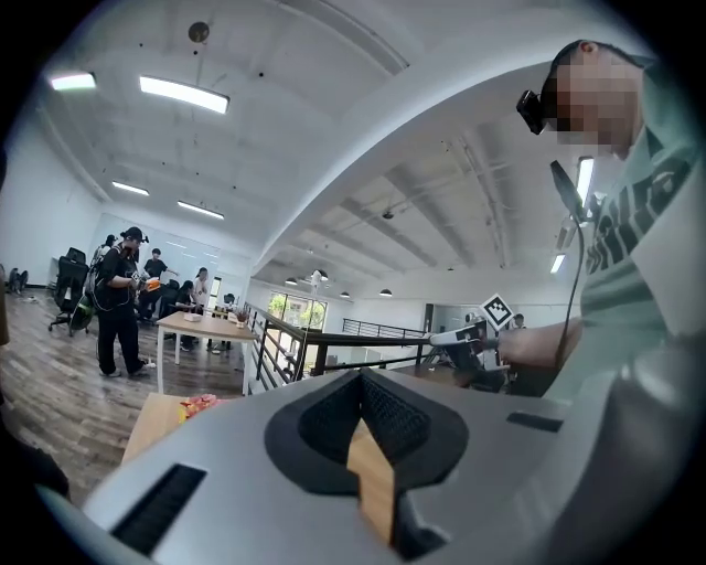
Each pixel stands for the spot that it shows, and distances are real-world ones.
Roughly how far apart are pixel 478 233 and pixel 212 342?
6.72 m

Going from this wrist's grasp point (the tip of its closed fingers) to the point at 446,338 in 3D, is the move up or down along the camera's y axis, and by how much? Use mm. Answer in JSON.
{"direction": "down", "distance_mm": 59}

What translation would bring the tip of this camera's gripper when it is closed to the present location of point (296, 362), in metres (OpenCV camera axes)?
(-0.395, 0.450, 0.879)

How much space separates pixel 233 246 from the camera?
170.43 inches

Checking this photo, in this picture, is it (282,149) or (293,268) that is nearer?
(282,149)

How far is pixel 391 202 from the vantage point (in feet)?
11.01

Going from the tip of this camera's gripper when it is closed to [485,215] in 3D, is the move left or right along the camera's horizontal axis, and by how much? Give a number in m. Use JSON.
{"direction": "right", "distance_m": 2.510}

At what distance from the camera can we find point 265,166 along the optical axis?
265.3 cm

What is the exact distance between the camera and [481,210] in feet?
9.18

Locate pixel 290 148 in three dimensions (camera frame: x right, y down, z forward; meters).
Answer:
(-1.107, -2.329, 2.246)

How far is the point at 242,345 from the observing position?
125.23 inches

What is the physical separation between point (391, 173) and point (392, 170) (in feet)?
0.20

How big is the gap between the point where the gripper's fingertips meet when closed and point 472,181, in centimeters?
301.9

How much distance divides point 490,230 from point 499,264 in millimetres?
2502

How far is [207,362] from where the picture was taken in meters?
1.92

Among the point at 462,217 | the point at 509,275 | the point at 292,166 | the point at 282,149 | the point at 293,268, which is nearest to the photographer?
the point at 282,149

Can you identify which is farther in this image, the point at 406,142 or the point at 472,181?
the point at 472,181

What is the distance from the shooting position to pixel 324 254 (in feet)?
20.55

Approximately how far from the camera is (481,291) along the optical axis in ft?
16.07

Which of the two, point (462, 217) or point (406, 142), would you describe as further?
point (462, 217)

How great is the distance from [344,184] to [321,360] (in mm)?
1339

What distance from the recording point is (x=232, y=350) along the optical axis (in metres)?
2.77

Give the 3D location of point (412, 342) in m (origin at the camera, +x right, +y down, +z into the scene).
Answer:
(0.651, 0.668, 1.816)

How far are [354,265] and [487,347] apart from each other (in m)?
6.62

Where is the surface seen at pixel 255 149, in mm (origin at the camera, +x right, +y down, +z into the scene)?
(-1817, -2460, 2233)

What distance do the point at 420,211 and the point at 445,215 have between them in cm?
72.6

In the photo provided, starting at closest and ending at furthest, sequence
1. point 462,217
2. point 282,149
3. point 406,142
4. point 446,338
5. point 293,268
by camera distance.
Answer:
point 446,338 → point 406,142 → point 282,149 → point 462,217 → point 293,268
